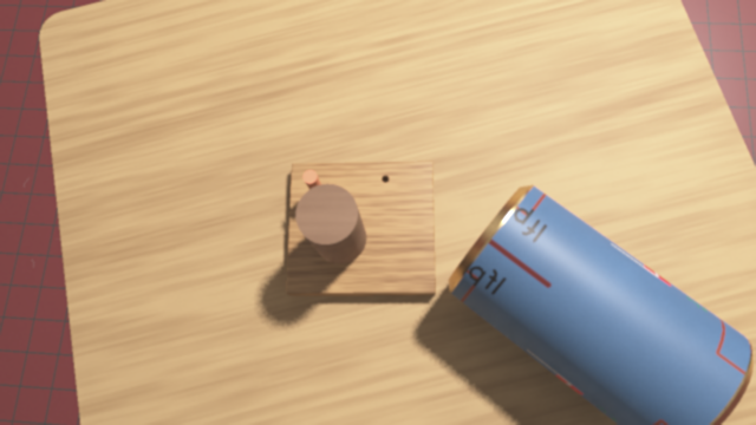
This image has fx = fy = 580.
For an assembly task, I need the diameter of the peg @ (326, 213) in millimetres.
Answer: 28 mm
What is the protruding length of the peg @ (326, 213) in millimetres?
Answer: 53 mm
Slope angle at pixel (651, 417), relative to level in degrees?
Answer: 50°
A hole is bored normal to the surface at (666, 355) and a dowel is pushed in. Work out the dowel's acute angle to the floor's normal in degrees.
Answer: 5°
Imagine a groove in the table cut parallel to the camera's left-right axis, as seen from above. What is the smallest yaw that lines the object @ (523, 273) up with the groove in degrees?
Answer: 39°
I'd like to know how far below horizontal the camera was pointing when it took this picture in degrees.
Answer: 75°
